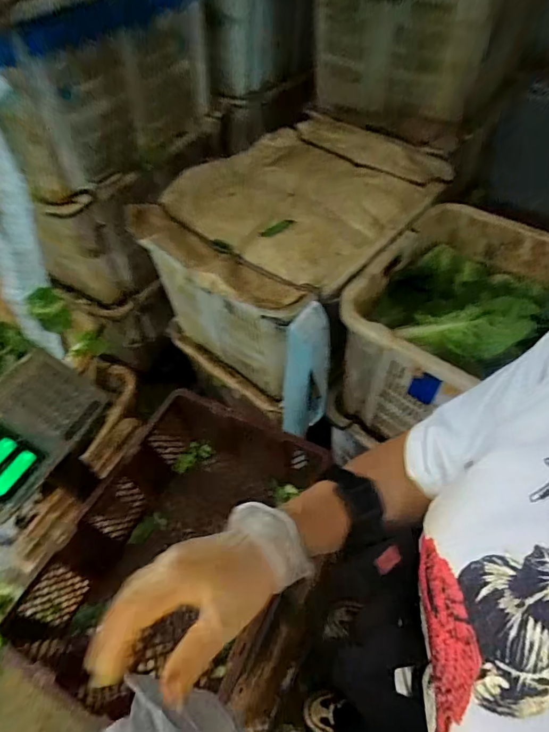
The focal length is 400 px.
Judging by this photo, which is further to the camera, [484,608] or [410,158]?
[410,158]

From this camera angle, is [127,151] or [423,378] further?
[127,151]

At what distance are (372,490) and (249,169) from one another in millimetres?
883

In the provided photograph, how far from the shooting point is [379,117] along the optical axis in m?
1.004

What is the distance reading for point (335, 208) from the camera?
0.903m

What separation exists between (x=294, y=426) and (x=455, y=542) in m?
0.784

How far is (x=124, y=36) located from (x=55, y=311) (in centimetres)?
63.7

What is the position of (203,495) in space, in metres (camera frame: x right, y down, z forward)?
(-0.146, 0.265, 0.827)

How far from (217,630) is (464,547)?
0.162 m

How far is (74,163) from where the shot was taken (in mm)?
891

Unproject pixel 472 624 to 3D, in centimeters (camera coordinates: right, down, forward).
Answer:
(10.7, 14.0, 21.8)

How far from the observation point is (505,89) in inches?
46.56

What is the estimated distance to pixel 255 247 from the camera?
2.735 feet

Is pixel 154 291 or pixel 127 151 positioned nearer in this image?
pixel 127 151

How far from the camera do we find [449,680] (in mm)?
220

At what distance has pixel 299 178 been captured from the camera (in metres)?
0.990

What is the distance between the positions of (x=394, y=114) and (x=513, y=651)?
3.665 feet

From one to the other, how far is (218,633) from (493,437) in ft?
0.704

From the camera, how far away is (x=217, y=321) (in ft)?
2.981

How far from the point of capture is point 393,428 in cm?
88.0

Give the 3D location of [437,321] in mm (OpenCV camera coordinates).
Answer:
(313, -85, 776)

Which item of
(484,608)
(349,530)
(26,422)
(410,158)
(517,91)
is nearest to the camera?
(484,608)

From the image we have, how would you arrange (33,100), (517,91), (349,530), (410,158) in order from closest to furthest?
(349,530) < (33,100) < (410,158) < (517,91)
